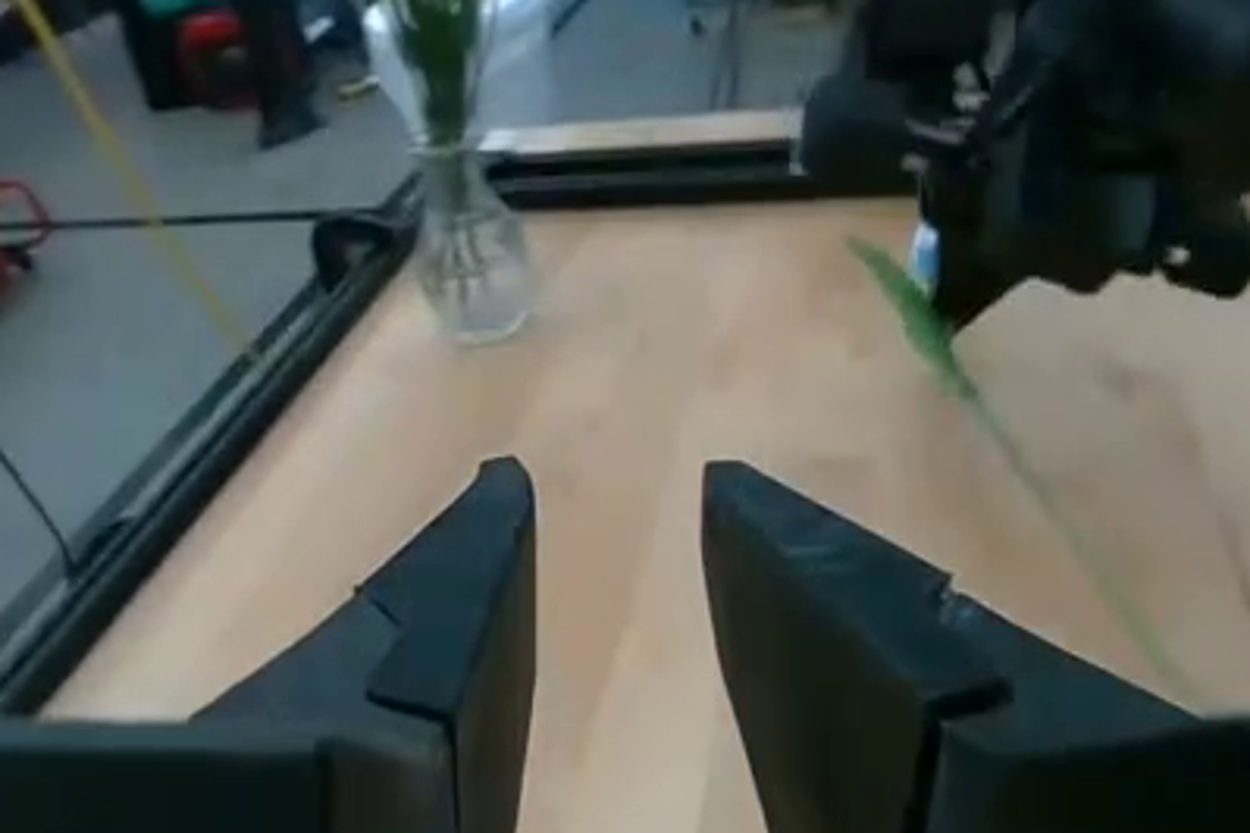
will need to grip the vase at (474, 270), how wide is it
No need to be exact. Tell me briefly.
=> Probably around 7 cm.
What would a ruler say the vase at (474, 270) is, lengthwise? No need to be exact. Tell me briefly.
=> Roughly 12 cm.
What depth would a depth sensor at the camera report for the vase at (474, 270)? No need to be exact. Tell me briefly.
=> 63 cm or so.
